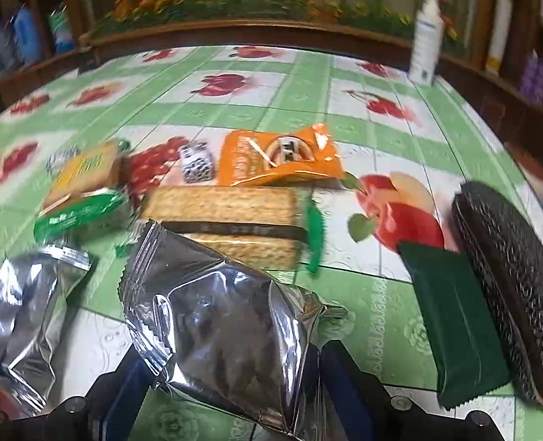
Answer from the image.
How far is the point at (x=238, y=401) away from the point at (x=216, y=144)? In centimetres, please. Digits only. 20.5
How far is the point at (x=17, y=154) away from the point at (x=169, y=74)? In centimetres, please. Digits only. 24.9
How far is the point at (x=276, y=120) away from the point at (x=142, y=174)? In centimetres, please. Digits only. 13.7
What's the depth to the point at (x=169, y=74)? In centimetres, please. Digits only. 40.4
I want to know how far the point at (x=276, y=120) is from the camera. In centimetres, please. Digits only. 28.0
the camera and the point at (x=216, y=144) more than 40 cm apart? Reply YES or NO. NO
